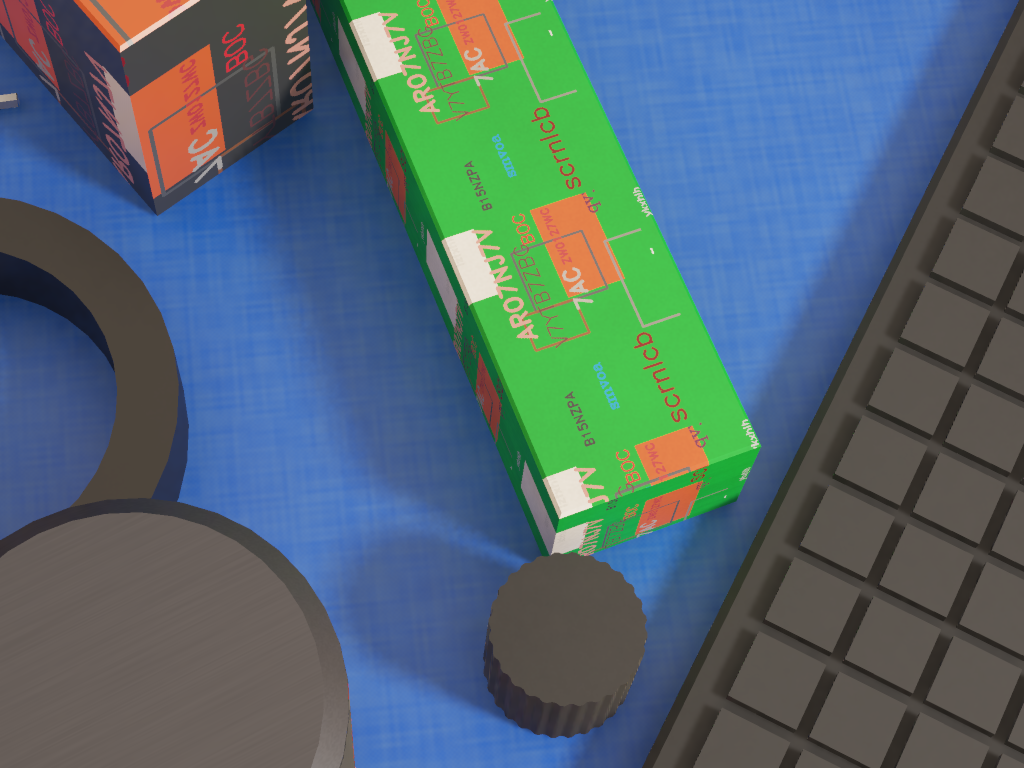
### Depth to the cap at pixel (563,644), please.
42.8cm

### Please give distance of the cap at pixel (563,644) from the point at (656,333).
7.1cm

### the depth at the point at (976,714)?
43.9cm

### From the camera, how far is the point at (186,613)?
34.3cm

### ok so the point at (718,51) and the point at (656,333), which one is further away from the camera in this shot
The point at (718,51)

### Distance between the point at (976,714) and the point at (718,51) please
18.1cm

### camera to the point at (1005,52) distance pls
50.8cm

